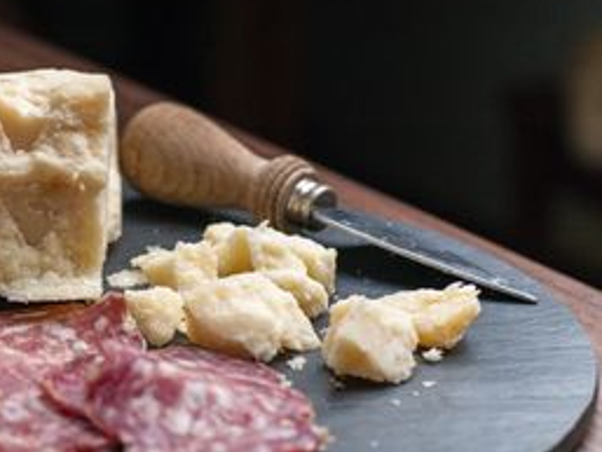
(1) Figure out the length of the cheese crumb at (247, 317). Answer in centimeters. Use a full sentence.
Solution: The maximum extent of the cheese crumb at (247, 317) is roughly 4.0 cm.
(2) Please report the distance between the lens and the salami slice with white fat at (204, 418). Answer in centimeters. Use a full sentence.
Solution: From the viewpoint of this photo, the salami slice with white fat at (204, 418) is 80.7 cm away.
